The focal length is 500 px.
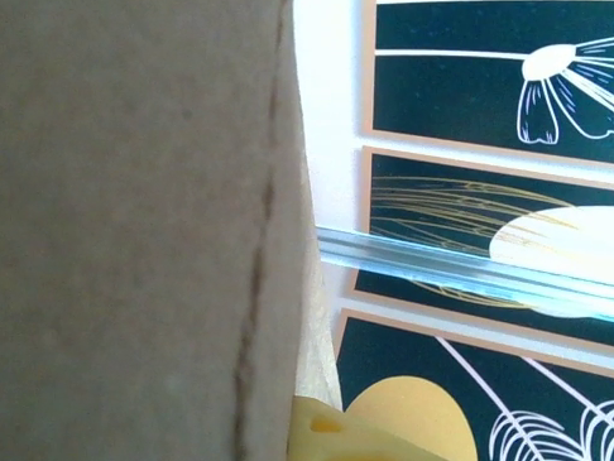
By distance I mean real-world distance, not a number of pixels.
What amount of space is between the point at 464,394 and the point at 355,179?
32.9cm

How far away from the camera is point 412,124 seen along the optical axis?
51.3cm

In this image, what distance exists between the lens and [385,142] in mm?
549

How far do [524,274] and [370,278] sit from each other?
0.703 feet

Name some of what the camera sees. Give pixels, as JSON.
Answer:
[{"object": "paper box", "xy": [56, 241]}]

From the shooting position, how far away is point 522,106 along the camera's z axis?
17.93 inches

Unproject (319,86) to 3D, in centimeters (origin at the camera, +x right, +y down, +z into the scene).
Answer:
(1.1, -14.0, 49.3)

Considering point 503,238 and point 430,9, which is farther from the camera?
point 503,238

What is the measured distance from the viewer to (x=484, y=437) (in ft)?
2.176

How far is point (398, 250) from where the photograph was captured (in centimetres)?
75.8

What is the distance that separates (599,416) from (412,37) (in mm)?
550

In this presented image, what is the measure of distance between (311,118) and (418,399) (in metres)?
0.411

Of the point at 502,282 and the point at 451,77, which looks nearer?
the point at 451,77

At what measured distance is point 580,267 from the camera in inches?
26.80

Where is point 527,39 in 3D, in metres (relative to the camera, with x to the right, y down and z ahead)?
(0.166, -0.144, 0.393)

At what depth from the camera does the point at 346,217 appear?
2.404 ft

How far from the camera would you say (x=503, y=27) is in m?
0.388

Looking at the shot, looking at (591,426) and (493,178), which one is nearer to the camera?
(493,178)
